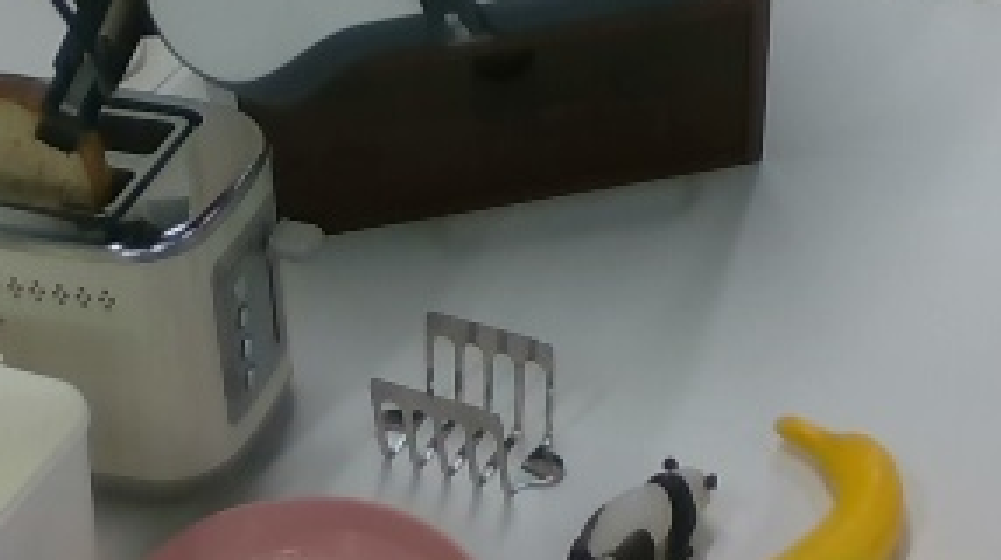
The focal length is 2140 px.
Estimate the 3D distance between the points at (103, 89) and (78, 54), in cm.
5.1
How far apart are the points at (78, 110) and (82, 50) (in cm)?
2.9
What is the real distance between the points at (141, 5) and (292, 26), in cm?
20.3
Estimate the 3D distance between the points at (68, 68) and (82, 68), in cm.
4.3
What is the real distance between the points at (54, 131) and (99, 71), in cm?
8.6
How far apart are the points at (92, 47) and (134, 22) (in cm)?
3.2
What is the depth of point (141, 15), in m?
1.003
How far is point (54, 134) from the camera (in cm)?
111.1
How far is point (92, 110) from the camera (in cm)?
103.0
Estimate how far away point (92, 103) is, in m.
1.041
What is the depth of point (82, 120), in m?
1.029
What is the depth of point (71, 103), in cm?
102.6
